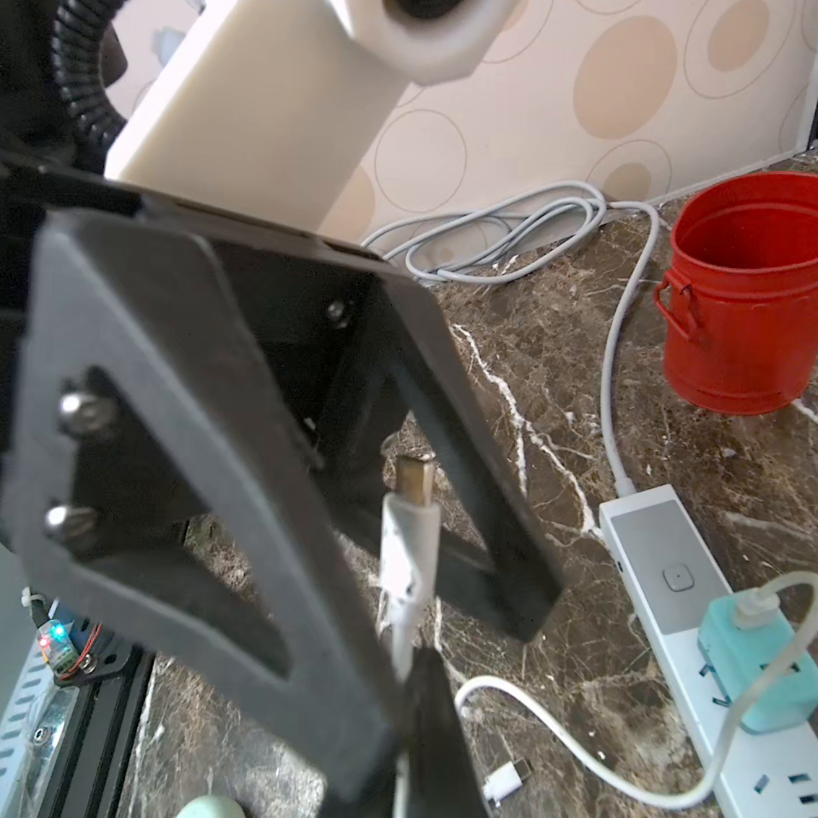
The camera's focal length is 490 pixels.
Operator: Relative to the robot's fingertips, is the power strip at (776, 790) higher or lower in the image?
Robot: Lower
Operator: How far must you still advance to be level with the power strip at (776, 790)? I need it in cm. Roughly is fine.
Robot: 5 centimeters
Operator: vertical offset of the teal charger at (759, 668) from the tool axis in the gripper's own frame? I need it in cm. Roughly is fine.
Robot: 8 centimeters down
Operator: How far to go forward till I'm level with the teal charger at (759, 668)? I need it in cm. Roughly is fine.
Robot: 6 centimeters
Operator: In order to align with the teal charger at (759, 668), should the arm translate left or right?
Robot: Right
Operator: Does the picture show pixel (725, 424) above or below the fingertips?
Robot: Above
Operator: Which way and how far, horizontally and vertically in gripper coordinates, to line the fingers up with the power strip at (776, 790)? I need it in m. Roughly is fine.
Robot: 0.15 meters right / 0.13 meters down
